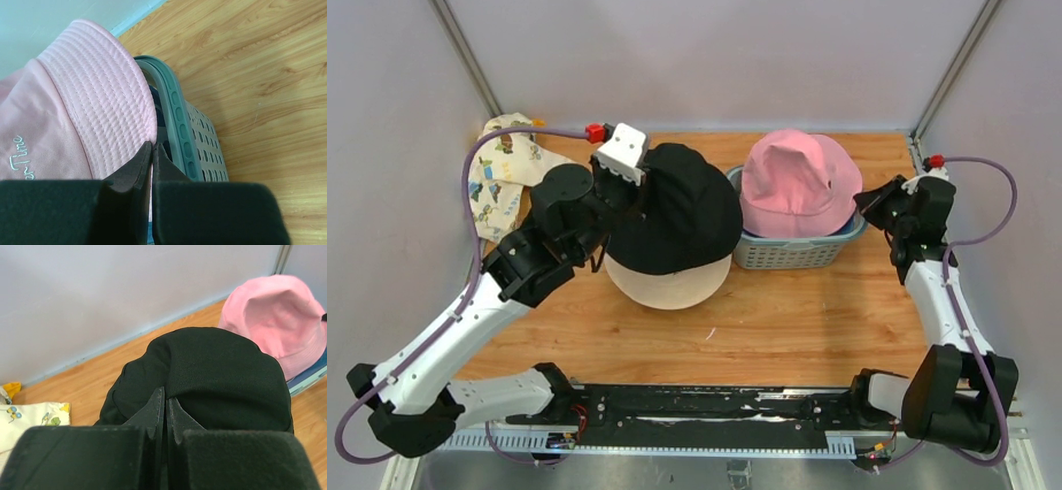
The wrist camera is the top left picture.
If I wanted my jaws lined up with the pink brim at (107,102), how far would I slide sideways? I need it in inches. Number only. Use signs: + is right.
-1.6
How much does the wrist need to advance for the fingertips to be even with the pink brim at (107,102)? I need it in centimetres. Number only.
4.2
